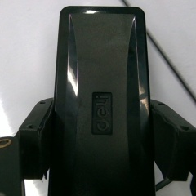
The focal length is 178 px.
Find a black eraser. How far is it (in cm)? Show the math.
Location: (101, 101)
Endpoints: (55, 101), (149, 101)
Size in the image = 149 - 55 = 94 px
Actual size: about 4.1 cm
Depth = focal length * actual size / size in the image = 178 * 4.1 / 94 = 7.8 cm
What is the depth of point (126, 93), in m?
0.078
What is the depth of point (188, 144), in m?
0.061
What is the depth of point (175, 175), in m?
0.065
